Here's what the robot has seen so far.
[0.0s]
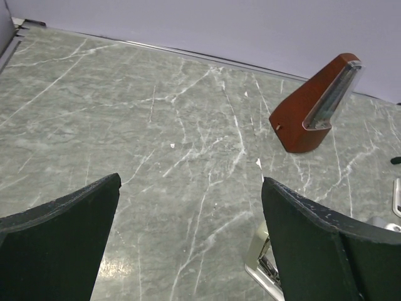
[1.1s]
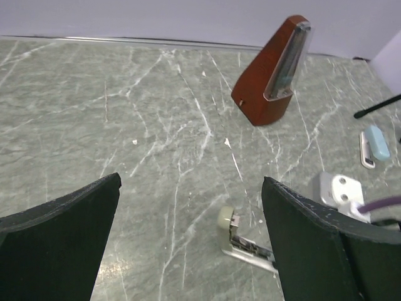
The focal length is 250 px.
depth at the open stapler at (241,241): 0.377 m
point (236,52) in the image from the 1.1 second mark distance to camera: 0.661 m
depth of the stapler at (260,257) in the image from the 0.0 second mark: 0.355 m
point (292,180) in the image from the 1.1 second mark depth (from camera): 0.475 m
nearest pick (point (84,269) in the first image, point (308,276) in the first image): Point (308,276) in the first image
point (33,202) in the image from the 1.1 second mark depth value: 0.346 m
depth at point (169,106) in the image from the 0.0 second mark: 0.515 m
